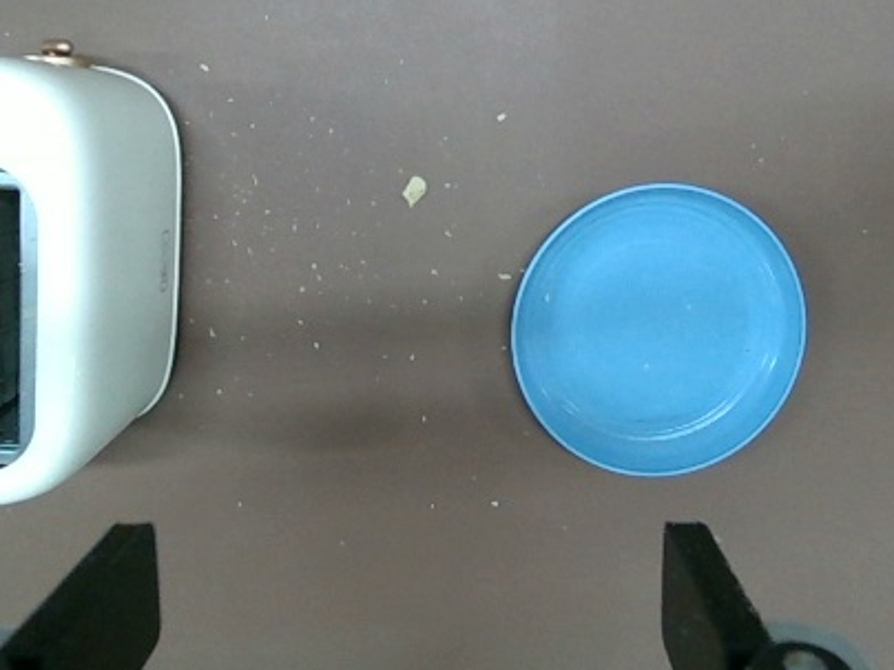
The toaster at (x=85, y=273): left or right of the hand? Tell me briefly.
Measured against the claw, the toaster at (x=85, y=273) lies left.

Up-down offset from the TCP line to the toaster at (x=85, y=273), per the wrist camera? Use a full sentence.
Measured in the wrist cam image, the toaster at (x=85, y=273)'s vertical distance from the end effector's aim line is 1.3 centimetres up.

How much more forward travel do the fingers need to be level with the toaster at (x=85, y=273)? Use a full sentence.
Measured along the approach axis, the fingertips are short of the toaster at (x=85, y=273) by 25.2 centimetres.

